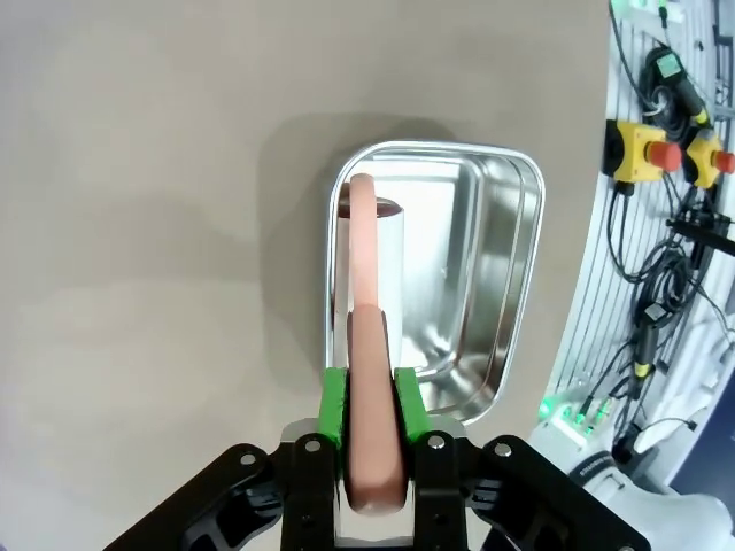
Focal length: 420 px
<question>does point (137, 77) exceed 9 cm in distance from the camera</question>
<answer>Yes</answer>
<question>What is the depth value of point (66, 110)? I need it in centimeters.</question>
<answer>17.0 cm</answer>
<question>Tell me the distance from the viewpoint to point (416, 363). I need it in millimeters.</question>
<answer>311 mm</answer>
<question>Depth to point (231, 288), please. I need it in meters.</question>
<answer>0.243 m</answer>
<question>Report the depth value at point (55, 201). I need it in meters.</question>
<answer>0.186 m</answer>
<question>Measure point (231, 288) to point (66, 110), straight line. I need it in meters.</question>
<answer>0.145 m</answer>
